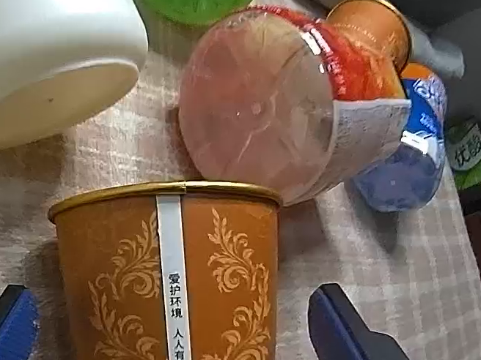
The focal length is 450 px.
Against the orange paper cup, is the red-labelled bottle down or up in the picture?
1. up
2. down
1.
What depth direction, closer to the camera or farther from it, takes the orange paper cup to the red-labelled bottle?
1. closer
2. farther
2.
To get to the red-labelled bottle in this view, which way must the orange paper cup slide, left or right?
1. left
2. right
2.
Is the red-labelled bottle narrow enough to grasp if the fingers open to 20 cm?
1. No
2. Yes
2.
